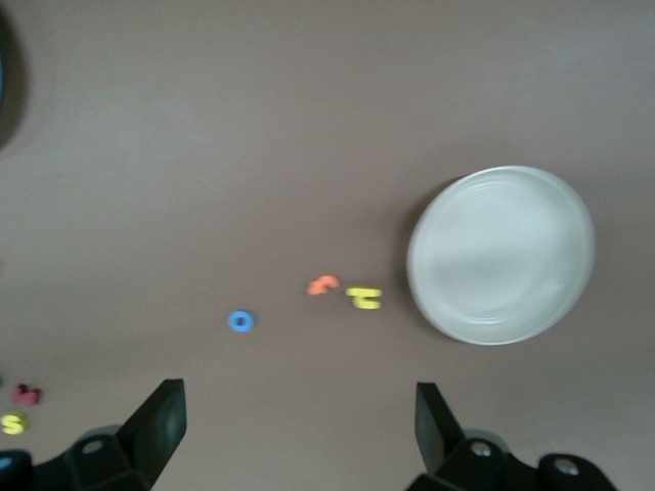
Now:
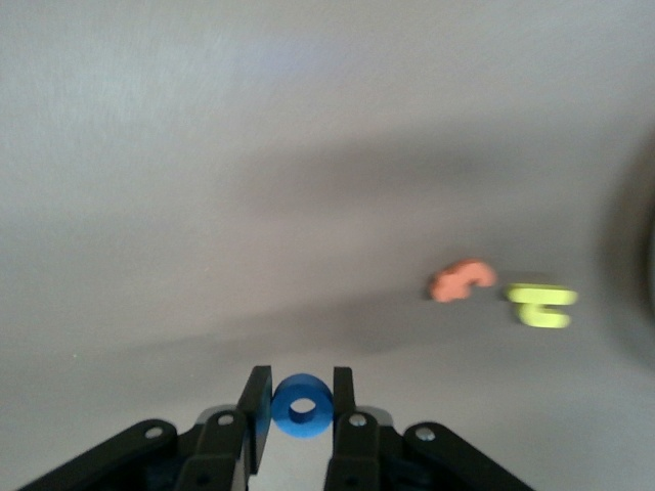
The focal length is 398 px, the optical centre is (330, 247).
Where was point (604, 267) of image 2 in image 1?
[395, 278]
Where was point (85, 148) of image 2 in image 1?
[147, 223]
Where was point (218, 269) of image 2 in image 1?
[205, 278]
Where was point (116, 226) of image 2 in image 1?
[158, 258]
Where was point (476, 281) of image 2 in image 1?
[329, 285]
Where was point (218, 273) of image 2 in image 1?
[205, 280]
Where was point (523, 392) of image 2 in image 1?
[364, 345]
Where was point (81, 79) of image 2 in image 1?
[147, 195]
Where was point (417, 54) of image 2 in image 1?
[291, 183]
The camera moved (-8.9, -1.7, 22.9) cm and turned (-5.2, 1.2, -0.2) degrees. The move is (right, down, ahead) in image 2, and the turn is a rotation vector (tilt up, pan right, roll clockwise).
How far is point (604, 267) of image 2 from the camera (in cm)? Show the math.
Match in image 1: (395, 278)
Lens distortion: small
With the camera's turn undone = (395, 278) rotated by (5.2, -1.2, 0.2) degrees = (386, 242)
Shift in x = 386 − 604 = -218 px
Pixels from centre = 386 − 330 = 56 px
Depth = (focal length × move right − pixels from centre × move ahead) ÷ shift = (398 × (-8.9) − 56 × 22.9) ÷ (-218) = (-3542.2 − 1282.4) ÷ (-218) = -4824.6 ÷ (-218) = 22.1 cm
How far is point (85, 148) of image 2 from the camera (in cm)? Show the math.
Match in image 1: (147, 223)
Lens distortion: small
With the camera's turn undone = (147, 223) rotated by (5.2, -1.2, 0.2) degrees = (135, 185)
Shift in x = 135 − 85 = 50 px
Pixels from centre = 135 − 330 = -195 px
Depth = (focal length × move right − pixels from centre × move ahead) ÷ shift = (398 × (-8.9) − (-195) × 22.9) ÷ 50 = (-3542.2 − (-4465.5)) ÷ 50 = 923.3 ÷ 50 = 18.5 cm
